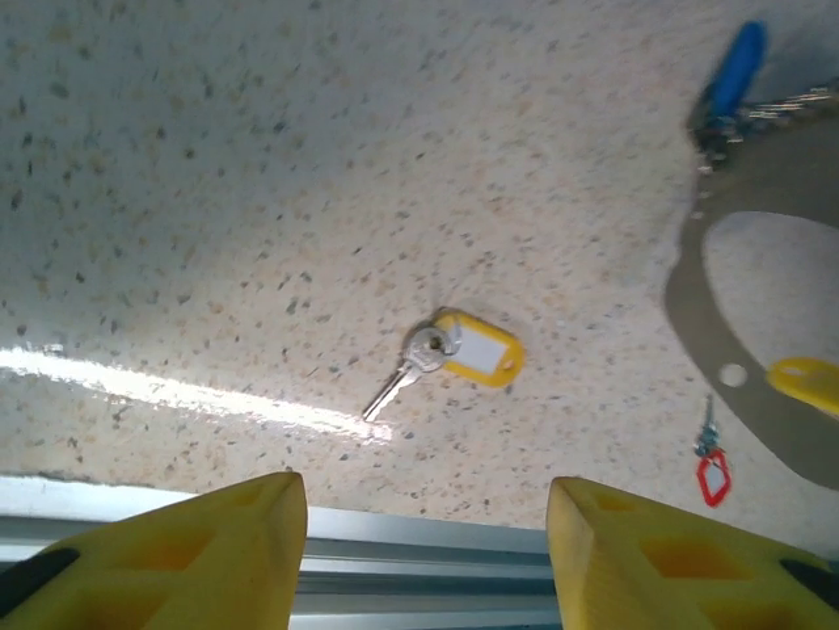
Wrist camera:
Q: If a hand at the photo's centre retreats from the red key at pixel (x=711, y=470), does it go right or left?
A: Left
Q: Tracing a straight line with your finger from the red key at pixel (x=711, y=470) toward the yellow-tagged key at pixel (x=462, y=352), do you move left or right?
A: Left
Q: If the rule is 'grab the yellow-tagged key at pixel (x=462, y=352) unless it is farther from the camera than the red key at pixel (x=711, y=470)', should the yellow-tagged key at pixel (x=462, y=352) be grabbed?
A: Yes
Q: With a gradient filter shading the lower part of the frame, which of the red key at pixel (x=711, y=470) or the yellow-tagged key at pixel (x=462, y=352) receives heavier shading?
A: The red key
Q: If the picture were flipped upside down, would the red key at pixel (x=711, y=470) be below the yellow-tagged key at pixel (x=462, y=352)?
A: No
